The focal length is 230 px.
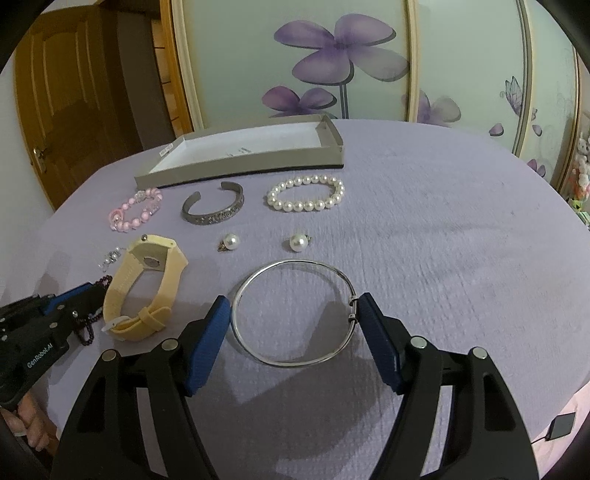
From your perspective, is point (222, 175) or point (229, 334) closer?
point (229, 334)

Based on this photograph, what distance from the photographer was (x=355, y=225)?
18.3cm

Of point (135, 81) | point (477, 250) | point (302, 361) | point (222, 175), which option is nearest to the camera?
point (302, 361)

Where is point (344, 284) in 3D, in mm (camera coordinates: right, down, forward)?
(32, 29, 142)

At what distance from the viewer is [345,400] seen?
3.53 inches

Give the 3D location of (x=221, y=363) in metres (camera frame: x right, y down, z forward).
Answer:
(-0.041, 0.069, 0.109)

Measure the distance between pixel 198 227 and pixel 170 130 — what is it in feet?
8.847

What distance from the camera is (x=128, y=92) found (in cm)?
122.6

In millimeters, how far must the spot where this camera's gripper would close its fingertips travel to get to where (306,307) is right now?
8

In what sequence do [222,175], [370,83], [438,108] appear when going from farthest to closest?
[438,108], [370,83], [222,175]

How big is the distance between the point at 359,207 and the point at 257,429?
18.7 cm

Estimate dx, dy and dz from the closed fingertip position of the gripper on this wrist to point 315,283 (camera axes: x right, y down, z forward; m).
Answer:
(0.013, -0.009, 0.016)

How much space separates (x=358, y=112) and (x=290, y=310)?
81.4 centimetres

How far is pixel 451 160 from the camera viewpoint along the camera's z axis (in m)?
0.277

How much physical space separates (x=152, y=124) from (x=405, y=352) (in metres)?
2.534

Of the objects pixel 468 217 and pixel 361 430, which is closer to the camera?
pixel 361 430

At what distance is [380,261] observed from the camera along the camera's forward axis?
153 mm

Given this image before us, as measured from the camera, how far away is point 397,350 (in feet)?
0.220

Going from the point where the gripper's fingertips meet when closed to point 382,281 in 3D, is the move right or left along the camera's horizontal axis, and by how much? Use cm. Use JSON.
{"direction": "right", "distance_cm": 5.7}

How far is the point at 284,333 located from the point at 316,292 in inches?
1.33

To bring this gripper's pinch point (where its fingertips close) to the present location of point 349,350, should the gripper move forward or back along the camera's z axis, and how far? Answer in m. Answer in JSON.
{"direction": "back", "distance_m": 0.019}

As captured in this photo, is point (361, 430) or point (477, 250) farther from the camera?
point (477, 250)

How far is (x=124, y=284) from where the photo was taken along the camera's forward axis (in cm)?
13.5

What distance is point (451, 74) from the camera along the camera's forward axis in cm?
56.9

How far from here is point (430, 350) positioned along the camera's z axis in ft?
0.206

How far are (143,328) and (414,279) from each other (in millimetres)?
180

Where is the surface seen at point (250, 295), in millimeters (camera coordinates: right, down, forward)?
(-28, 36, 142)
